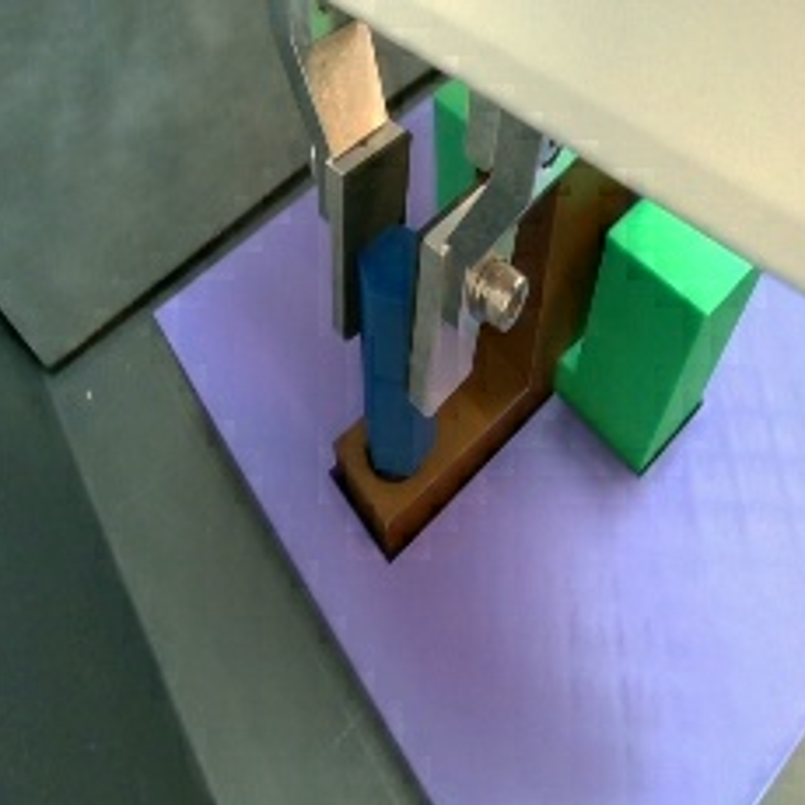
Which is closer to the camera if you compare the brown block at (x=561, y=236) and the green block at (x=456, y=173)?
brown block
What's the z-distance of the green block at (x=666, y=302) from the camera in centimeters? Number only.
13.5
